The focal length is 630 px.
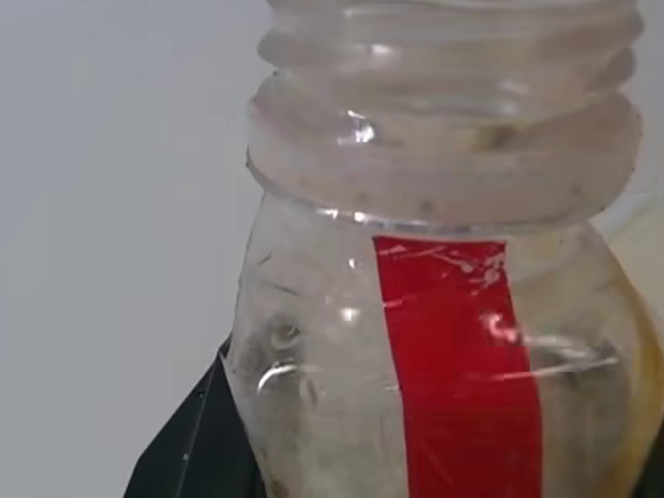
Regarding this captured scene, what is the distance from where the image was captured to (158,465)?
0.064 meters

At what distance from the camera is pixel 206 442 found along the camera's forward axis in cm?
6.5

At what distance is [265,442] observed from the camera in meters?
0.066

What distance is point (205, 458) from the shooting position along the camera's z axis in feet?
0.207

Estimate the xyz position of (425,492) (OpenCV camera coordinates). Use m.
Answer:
(0.009, 0.024, 0.062)

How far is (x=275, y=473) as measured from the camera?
0.216ft

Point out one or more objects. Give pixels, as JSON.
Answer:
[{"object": "bottle", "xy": [463, 367]}]

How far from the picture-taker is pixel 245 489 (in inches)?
2.37

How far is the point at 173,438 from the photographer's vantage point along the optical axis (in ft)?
0.219

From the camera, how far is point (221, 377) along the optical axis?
7.5 cm
